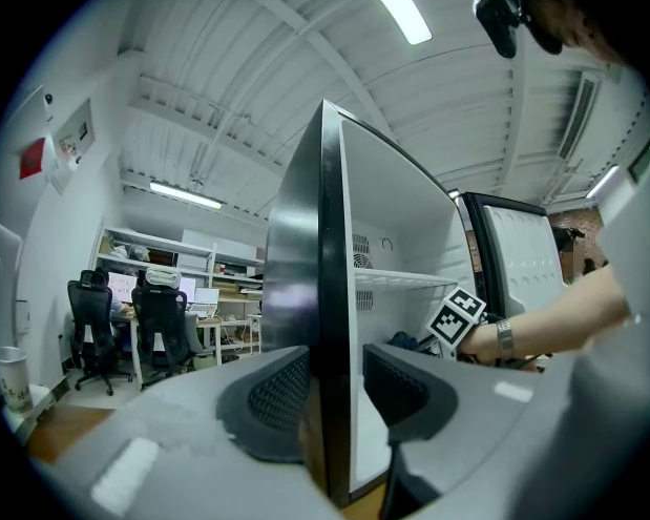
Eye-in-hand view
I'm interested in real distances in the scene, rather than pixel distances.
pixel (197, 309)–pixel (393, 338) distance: 249.3 centimeters
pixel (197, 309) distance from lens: 183.5 centimeters
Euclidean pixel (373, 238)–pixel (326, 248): 36.0 centimeters
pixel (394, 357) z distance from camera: 6.9 centimeters
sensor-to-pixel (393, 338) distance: 34.2 centimeters
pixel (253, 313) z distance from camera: 328.1 centimeters
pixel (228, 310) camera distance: 297.6 centimeters
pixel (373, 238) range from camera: 44.7 centimeters
